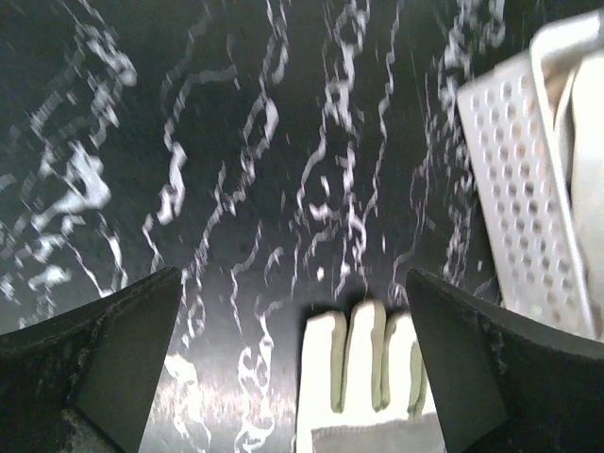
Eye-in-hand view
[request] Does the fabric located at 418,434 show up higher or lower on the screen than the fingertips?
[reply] Lower.
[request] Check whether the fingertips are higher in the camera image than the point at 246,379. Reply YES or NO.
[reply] YES.
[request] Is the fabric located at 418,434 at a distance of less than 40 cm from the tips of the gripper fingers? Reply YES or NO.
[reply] YES.
